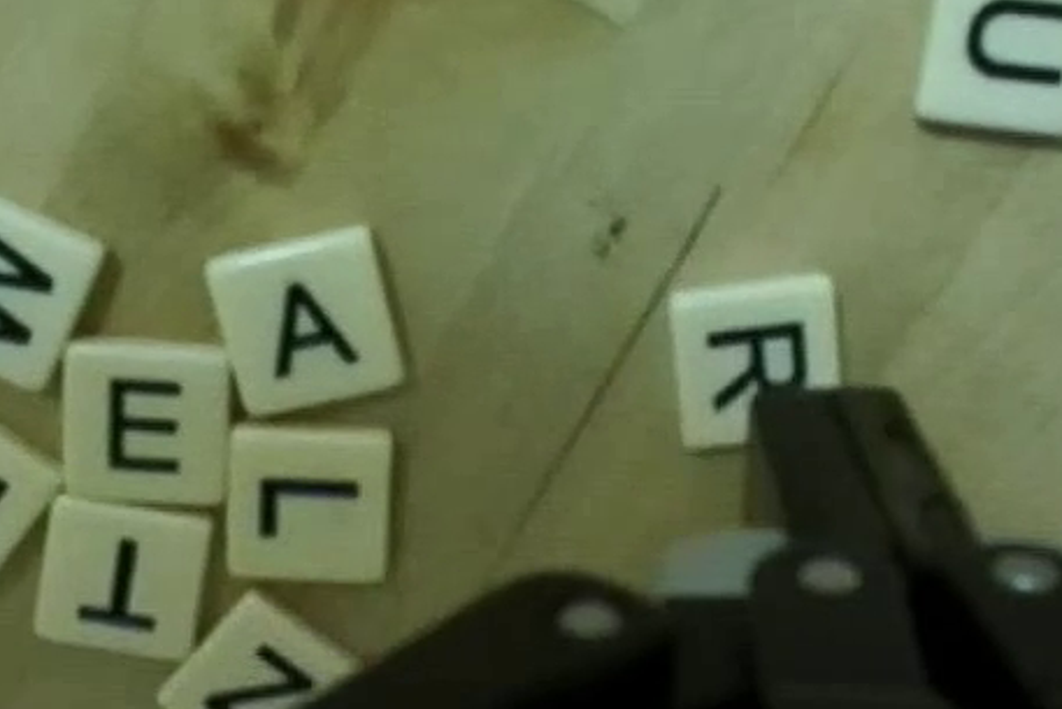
3 cm of clearance, enough for the tile at x=296, y=291? Answer yes or no.

Yes

Guess how far the tile at x=296, y=291 is from the lens.

19.0 cm

